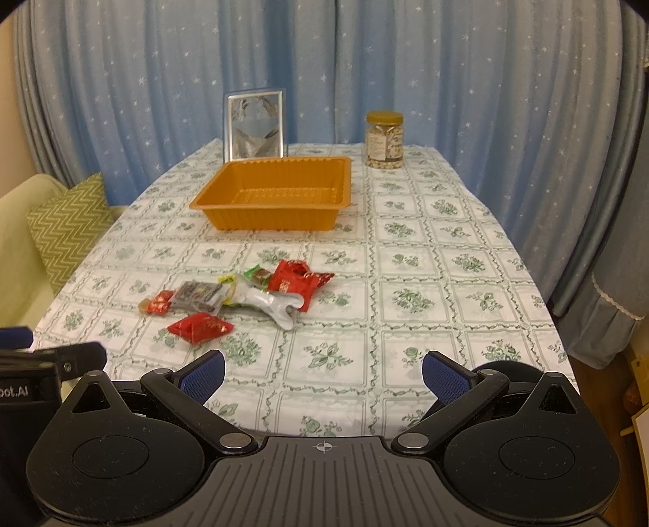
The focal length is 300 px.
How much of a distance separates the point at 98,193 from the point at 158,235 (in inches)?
27.87

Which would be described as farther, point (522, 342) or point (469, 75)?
point (469, 75)

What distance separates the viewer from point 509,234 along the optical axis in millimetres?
1128

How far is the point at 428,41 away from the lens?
0.671 metres

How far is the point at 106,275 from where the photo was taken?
17.40 inches

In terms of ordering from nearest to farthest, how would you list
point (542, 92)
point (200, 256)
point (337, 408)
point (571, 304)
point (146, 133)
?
1. point (337, 408)
2. point (200, 256)
3. point (542, 92)
4. point (146, 133)
5. point (571, 304)

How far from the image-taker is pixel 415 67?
29.45 inches

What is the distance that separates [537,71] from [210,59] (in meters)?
1.111

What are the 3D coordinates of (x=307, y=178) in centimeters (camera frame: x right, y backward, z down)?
(-3.3, -61.7, -21.3)

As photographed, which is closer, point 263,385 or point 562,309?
point 263,385

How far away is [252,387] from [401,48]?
990mm

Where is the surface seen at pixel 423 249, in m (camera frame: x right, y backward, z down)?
(0.159, -0.464, -0.049)

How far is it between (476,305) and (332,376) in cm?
21.0

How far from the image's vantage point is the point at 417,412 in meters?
0.261

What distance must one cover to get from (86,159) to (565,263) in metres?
2.318

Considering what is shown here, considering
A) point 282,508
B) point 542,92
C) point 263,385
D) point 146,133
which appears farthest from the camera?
point 146,133

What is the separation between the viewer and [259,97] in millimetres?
676

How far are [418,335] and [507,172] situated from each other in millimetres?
907

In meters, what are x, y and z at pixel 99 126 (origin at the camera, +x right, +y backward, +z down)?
(-0.971, -0.922, -0.666)

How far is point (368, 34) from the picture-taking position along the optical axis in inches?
28.32

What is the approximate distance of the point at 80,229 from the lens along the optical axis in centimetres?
86.2

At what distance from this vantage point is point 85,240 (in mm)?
881

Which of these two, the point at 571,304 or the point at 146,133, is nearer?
the point at 146,133
